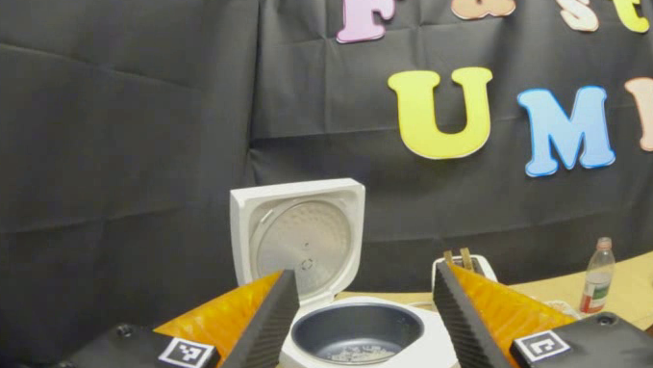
Not the pixel distance, the real one: how far is the dark inner pot at [355, 335] from the surface at [323, 78], in millimetres? Format: JSON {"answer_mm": 930}
Compute the depth of the surface at [377, 59] in camera coordinates. Report lengths in millimetres. Format: JSON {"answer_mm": 983}
how far is the surface at [377, 59] from the surface at [546, 186] in real life
Report lengths in millimetres. Format: JSON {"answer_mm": 761}
is the surface at [138, 273] nearer to camera compared to the dark inner pot at [355, 335]
Format: JSON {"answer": false}
i need the depth for the surface at [563, 254]
Report lengths in millimetres. Format: JSON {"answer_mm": 753}
